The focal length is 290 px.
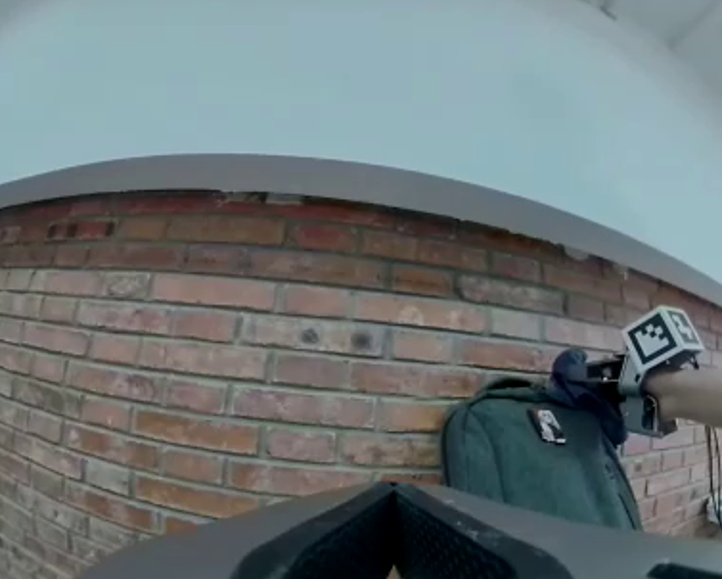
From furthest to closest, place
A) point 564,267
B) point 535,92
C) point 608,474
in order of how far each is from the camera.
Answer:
point 564,267
point 535,92
point 608,474

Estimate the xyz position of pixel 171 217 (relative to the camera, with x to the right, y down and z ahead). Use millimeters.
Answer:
(-359, -147, 509)

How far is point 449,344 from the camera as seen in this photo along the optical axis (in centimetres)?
46.7

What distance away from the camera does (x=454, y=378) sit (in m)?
0.450

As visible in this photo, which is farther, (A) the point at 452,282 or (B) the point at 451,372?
(A) the point at 452,282

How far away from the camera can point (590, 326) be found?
0.498 metres

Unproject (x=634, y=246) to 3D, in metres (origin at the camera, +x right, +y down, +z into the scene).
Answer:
(0.516, -0.107, 0.424)

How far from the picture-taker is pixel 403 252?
0.511 m

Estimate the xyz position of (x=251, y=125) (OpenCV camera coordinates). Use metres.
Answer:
(-0.157, -0.240, 0.393)

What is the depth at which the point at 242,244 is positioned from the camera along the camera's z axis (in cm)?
49.8

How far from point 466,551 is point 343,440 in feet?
1.298

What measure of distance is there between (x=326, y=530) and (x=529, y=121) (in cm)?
58.5

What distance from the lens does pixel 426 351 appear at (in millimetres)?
460

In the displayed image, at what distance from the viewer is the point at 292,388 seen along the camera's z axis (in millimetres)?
430

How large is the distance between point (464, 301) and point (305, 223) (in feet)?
1.029

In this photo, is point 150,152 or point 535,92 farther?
point 535,92

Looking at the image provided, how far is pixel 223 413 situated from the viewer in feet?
1.345

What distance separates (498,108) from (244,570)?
58.7 centimetres

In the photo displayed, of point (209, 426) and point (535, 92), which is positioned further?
point (535, 92)

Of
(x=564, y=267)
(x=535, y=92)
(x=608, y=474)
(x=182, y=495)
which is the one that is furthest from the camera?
(x=564, y=267)

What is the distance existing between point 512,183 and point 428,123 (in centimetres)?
15.2

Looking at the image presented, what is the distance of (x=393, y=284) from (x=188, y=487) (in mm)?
488

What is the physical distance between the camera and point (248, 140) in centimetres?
38.9
